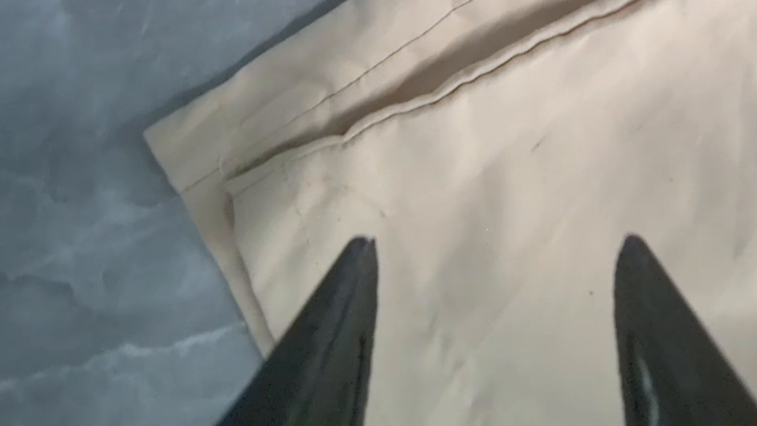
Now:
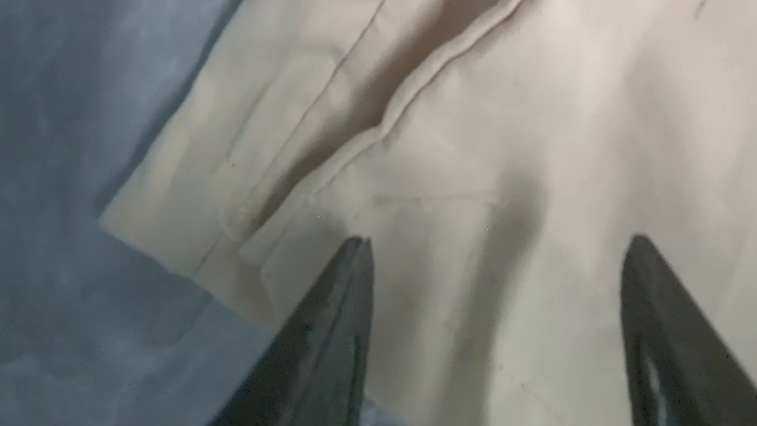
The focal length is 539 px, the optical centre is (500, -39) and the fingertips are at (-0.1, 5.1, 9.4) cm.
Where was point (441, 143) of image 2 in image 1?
[372, 161]
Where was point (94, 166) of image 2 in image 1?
[162, 66]
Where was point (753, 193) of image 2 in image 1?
[531, 265]
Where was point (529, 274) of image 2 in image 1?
[385, 273]
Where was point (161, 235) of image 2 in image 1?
[177, 157]
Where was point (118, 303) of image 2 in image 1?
[127, 162]
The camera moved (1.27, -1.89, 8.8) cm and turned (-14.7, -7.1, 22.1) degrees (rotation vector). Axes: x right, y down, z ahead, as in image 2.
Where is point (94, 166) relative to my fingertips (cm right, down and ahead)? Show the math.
Match in image 1: (162, 66)
Lens distortion: small
With the camera's turn undone = (162, 66) rotated by (14.7, 7.1, -22.1) degrees = (291, 23)
Parallax in x = 291 - 94 = 197 px
Pixels from centre = 291 - 500 = -209 px
Depth = (focal length × move right - pixels from centre × move ahead) / parallax = (539 × 1.27 - (-209) × 8.8) / 197 = (684.53 - (-1839.2)) / 197 = 2523.73 / 197 = 12.8 cm
Right of the camera ≈ -9.6 cm
Down from the camera ≈ 4.6 cm
Offset = (right, down, depth) - fingertips = (-9.6, 4.6, 12.8) - (-0.1, 5.1, 9.4) = (-9.5, -0.5, 3.4) cm
Would the fingertips close on that exact spot? no
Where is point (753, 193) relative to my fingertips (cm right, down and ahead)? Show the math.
Match in image 1: (531, 265)
Lens distortion: small, but non-square pixels can throw off triangulation
Depth by eye ≈ 11.9 cm
Right of the camera ≈ 5.6 cm
Down from the camera ≈ 4.8 cm
Offset = (right, down, depth) - fingertips = (5.6, 4.8, 11.9) - (-0.1, 5.1, 9.4) = (5.7, -0.3, 2.5) cm
Would the fingertips close on that exact spot? no
